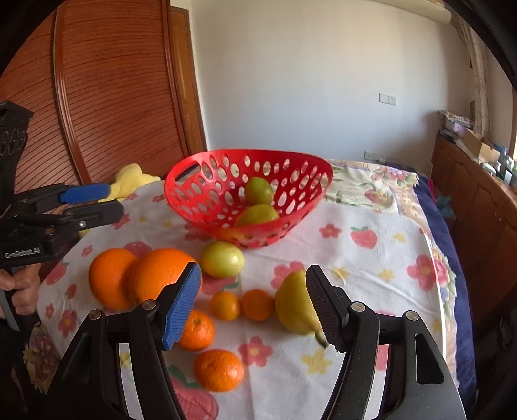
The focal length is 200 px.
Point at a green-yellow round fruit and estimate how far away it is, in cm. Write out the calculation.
Location: (221, 260)
Endpoints: (202, 250), (241, 269)
Apparent size = √((241 - 202)² + (269 - 250)²) = 43 px
True size ≈ 5.3 cm
Distance from the camera = focal length · true size / apparent size = 200 · 5.3 / 43 = 24.7 cm
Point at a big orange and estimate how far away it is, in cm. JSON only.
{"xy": [158, 268], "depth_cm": 17.6}
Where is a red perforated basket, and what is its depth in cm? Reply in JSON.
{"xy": [207, 197], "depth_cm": 35.0}
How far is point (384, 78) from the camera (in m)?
1.155
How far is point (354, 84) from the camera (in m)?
1.312
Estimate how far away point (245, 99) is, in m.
1.806
